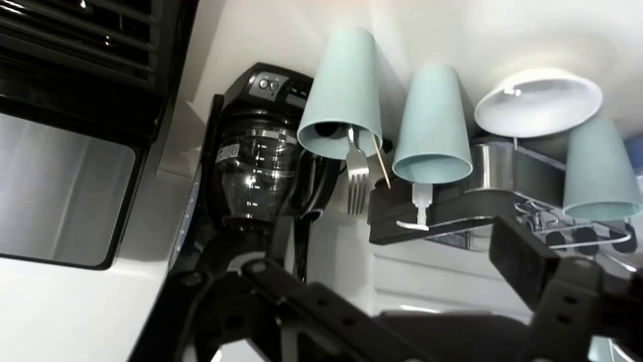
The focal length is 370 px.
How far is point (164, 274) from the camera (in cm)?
60.3
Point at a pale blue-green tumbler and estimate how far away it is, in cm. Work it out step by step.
Location: (432, 161)
Endpoints: (419, 69), (434, 183)
Apparent span = sqrt((434 - 419)**2 + (183 - 69)**2) = 115 px
True span ~ 13.6 cm
Depth = focal length * true span / apparent span = 370 * 13.6 / 115 = 43.8 cm
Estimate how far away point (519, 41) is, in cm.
38.5
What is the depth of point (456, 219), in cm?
49.7
